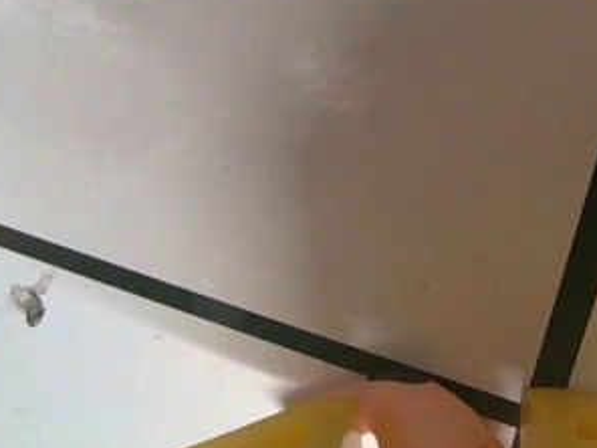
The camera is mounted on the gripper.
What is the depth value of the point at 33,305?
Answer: 0.120 m.
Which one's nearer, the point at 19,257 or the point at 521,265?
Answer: The point at 521,265.
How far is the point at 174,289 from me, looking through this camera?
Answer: 0.106 m.
